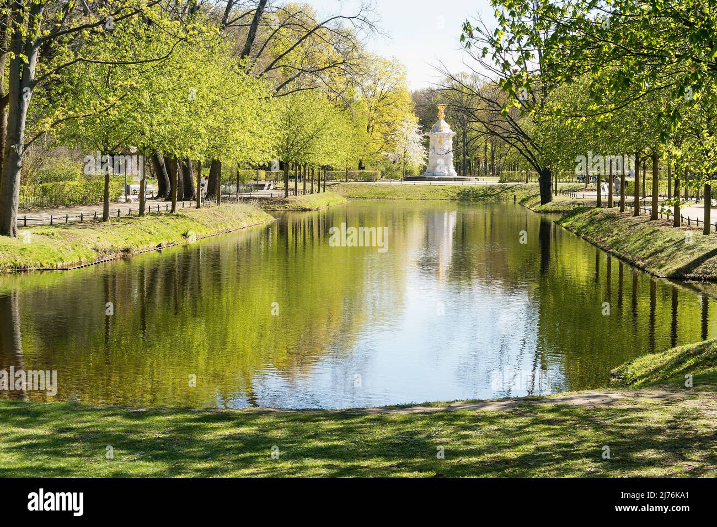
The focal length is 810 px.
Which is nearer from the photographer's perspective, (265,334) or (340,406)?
(340,406)

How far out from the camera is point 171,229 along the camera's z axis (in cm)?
3878

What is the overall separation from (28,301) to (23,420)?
12.0 meters

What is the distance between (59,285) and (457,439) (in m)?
18.1

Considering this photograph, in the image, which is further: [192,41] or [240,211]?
[240,211]

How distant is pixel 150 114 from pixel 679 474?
29.8 metres

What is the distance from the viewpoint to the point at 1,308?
2094cm

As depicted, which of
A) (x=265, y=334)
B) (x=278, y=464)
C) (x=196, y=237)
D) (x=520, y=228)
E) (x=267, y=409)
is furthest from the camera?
(x=520, y=228)

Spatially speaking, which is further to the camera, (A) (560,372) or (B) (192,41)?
(B) (192,41)

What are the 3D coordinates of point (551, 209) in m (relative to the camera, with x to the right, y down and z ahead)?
(15.02, -4.19, 63.50)

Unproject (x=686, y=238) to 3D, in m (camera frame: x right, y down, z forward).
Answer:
(12.55, -0.94, 31.19)

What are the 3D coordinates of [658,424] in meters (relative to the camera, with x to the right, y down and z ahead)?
(3.77, 2.02, 10.25)

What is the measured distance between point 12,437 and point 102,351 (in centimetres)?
706

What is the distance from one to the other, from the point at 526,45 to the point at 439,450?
7465 mm

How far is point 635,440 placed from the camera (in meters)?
9.52

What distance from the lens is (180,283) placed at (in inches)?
1030

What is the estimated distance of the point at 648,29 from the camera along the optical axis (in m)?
13.0

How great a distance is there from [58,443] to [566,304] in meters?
16.6

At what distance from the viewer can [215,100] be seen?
4300 cm

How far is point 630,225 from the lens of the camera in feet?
129

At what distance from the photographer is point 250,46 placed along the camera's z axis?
2085 inches

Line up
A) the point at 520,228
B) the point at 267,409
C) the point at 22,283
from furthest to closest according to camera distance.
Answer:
the point at 520,228 > the point at 22,283 > the point at 267,409

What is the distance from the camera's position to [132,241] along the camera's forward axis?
34.2m
